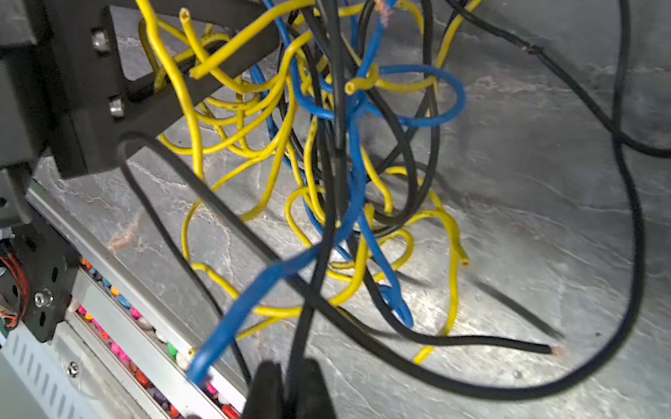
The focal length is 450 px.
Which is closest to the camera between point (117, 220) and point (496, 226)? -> point (496, 226)
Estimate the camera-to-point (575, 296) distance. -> roughly 7.1 in
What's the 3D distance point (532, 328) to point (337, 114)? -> roughly 4.6 in
